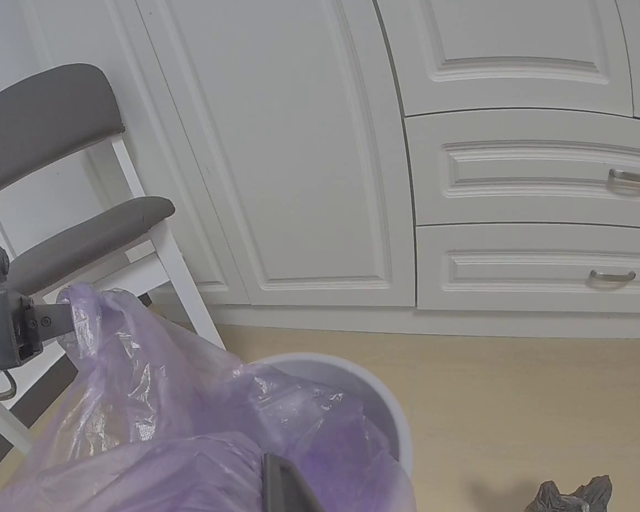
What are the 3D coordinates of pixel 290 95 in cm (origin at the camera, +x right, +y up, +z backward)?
(-4.0, 27.2, -46.5)

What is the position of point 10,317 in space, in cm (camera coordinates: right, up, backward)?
(-17.5, -2.7, -10.0)

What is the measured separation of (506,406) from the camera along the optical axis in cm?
43.1

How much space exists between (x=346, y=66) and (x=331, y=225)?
27.7cm

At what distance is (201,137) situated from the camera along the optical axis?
1.748 feet

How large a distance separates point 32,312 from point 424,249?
563 millimetres

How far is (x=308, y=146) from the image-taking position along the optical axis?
0.50m

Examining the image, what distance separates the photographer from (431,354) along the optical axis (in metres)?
0.58

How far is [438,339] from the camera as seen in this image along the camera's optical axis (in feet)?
2.01

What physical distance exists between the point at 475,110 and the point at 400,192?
17.8 centimetres

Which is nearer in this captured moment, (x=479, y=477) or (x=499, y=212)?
(x=479, y=477)

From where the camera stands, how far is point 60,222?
70.3 centimetres

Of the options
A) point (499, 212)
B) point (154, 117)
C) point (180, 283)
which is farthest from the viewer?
point (154, 117)

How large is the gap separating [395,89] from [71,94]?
2.020 feet

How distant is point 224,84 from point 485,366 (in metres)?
0.72

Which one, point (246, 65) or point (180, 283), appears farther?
point (246, 65)

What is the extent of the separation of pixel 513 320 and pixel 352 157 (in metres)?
0.46

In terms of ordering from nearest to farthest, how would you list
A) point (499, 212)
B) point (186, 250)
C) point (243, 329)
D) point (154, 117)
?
1. point (499, 212)
2. point (154, 117)
3. point (186, 250)
4. point (243, 329)

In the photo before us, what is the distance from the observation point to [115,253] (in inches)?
10.01

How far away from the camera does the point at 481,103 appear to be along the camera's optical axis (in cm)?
40.1

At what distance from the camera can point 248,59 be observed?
17.53 inches

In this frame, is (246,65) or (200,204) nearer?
(246,65)

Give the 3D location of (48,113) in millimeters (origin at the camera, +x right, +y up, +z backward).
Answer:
(-525, 332, -400)
